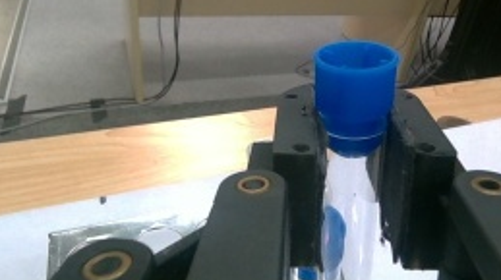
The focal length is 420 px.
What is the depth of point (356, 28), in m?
2.195
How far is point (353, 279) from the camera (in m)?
0.104
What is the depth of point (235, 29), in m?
2.249
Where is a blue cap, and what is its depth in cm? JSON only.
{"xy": [351, 126], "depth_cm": 9.5}
